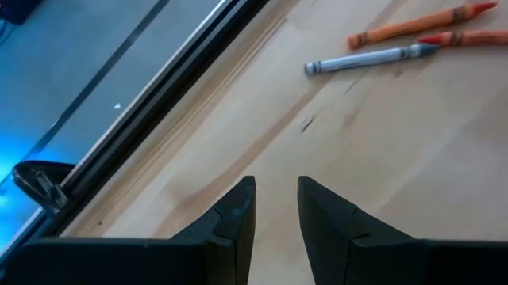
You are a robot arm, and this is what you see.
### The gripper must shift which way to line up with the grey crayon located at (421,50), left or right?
right

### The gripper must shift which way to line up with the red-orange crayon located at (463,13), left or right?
right

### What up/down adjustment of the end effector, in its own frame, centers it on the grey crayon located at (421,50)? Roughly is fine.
up 6 centimetres

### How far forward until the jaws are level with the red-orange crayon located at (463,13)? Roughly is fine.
9 centimetres

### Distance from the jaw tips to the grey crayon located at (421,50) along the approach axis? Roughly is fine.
9 centimetres

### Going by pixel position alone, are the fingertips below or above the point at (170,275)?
above

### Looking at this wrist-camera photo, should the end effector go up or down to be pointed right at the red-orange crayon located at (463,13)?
up

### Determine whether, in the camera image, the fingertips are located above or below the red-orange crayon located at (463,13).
below

